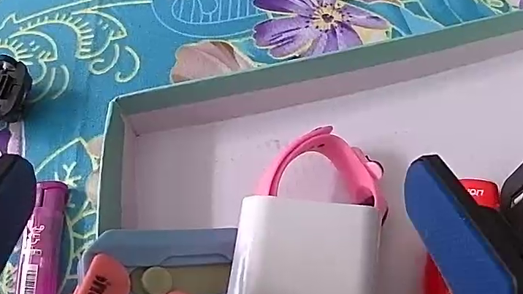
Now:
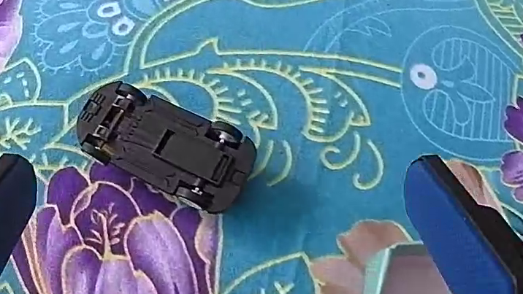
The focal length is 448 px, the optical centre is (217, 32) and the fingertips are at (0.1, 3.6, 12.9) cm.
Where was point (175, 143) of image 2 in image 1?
out of view
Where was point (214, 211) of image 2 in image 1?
[10, 120]
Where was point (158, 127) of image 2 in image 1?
out of view
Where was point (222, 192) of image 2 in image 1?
[6, 101]
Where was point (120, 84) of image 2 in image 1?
out of view
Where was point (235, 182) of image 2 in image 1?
[14, 92]
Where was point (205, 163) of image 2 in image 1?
out of view
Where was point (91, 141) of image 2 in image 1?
out of view
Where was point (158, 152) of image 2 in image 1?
out of view
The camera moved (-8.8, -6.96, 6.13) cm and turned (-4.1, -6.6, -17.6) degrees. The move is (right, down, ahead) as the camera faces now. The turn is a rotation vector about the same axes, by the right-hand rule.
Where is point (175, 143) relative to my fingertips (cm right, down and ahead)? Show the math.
Match in image 1: out of view, so can't triangulate
Depth ~ 16.7 cm
Right of the camera ~ -1.6 cm
Down from the camera ~ 4.3 cm
Offset = (right, down, depth) - fingertips = (-1.6, 4.3, 16.7) - (0.1, 3.6, 12.9) = (-1.7, 0.7, 3.8) cm
Between the fingers? no
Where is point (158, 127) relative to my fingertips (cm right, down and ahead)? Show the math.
Match in image 1: out of view, so can't triangulate
Depth ~ 17.4 cm
Right of the camera = (x - centre x) * depth / focal length = (158 - 217) * 17.4 / 448 = -2.3 cm
Down from the camera = (y - centre y) * depth / focal length = (127 - 32) * 17.4 / 448 = 3.7 cm
Offset = (right, down, depth) - fingertips = (-2.3, 3.7, 17.4) - (0.1, 3.6, 12.9) = (-2.4, 0.1, 4.5) cm
Between the fingers? no
